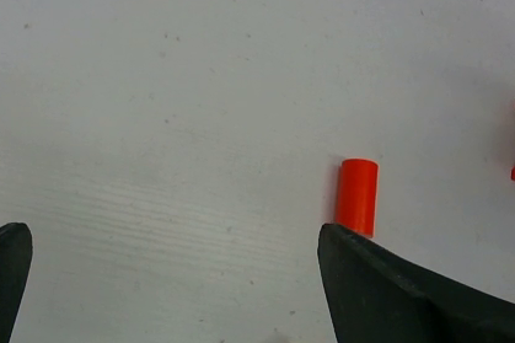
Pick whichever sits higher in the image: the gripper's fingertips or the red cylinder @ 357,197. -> In the image, the red cylinder @ 357,197 appears higher than the gripper's fingertips.
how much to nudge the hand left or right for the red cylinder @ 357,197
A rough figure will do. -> It comes to 5 in right.
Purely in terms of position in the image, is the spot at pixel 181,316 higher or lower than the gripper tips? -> In the image, the spot at pixel 181,316 appears lower than the gripper tips.
